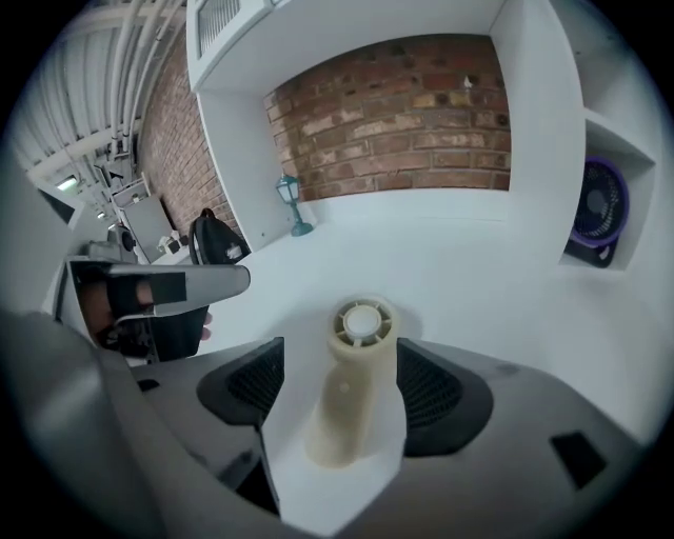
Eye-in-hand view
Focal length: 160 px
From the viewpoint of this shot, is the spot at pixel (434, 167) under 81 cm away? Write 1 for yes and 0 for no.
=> 1
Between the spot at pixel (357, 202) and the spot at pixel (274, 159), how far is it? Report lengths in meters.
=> 0.335 m.
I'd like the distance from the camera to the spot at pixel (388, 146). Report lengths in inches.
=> 16.5 in.
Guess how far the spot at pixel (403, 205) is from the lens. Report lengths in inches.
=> 16.9 in.
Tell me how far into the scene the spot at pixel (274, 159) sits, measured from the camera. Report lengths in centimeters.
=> 48.2 cm.
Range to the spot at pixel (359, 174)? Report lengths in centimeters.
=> 50.6 cm.
